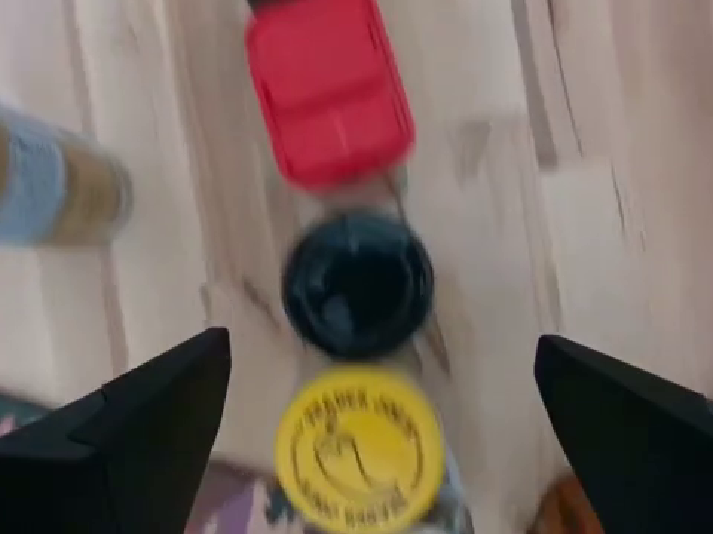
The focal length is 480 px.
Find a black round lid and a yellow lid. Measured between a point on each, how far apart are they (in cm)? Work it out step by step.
Black round lid: pixel (360, 275), depth ~ 13.6 cm
Yellow lid: pixel (360, 442), depth ~ 13.3 cm
Offset across the image ~ 4.6 cm
Depth offset = 13.6 - 13.3 = 0.3 cm
Total distance = sqrt(offset across the image**2 + depth offset**2) = sqrt(4.6**2 + 0.3**2) = 4.6 cm
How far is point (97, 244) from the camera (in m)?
0.251
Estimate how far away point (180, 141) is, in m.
0.251
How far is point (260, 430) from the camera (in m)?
0.248
